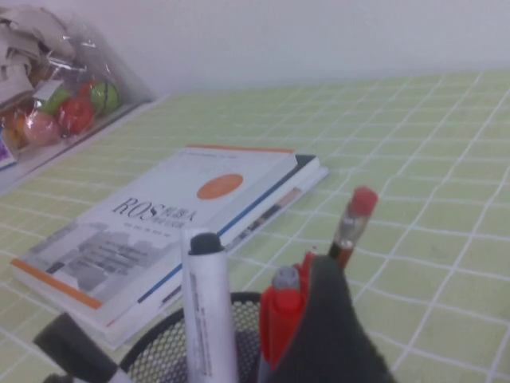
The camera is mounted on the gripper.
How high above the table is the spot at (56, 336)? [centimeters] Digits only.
13.7
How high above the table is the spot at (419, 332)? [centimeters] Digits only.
0.0
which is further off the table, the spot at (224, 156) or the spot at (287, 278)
spot at (287, 278)
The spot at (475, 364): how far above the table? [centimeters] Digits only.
0.0
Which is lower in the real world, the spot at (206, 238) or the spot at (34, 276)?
spot at (34, 276)
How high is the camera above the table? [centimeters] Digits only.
23.7
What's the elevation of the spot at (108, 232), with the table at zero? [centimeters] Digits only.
3.7
